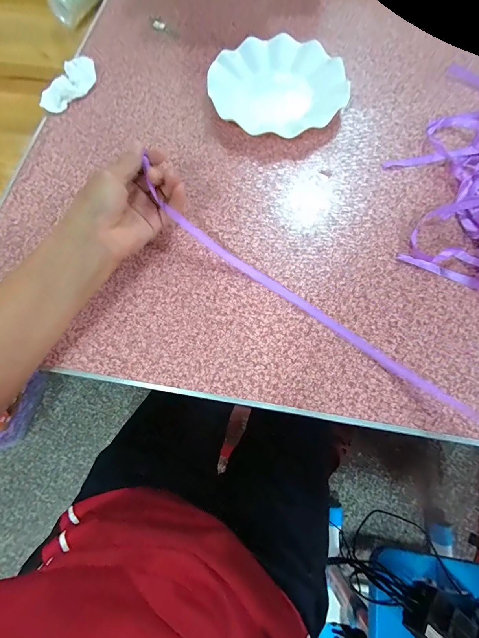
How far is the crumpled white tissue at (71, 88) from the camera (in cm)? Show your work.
Edges: (91, 58), (50, 113)
Physical span ≈ 9.8 cm
Span in pixels = sqrt((91 - 50)^2 + (113 - 58)^2) = 69 px
Focal length ≈ 310 px
Distance = focal length * physical span / span in pixels = 310 * 9.8 / 69 = 44.0 cm
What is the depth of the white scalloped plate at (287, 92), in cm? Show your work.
Edges: (206, 86), (350, 86)
Physical span ≈ 20.1 cm
Span in pixels = 350 - 206 = 144 px
Distance = focal length * physical span / span in pixels = 310 * 20.1 / 144 = 43.3 cm
